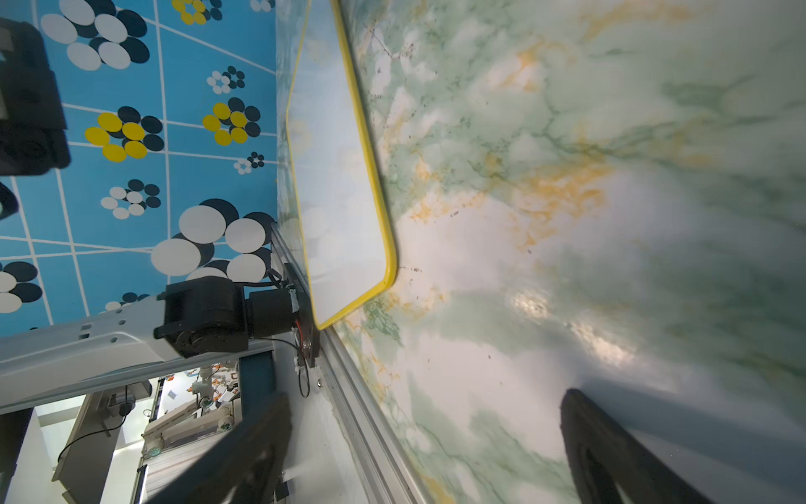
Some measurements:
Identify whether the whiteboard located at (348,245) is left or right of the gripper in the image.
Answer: left
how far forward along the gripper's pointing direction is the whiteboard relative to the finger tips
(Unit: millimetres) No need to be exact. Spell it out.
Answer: one hundred forty-eight millimetres
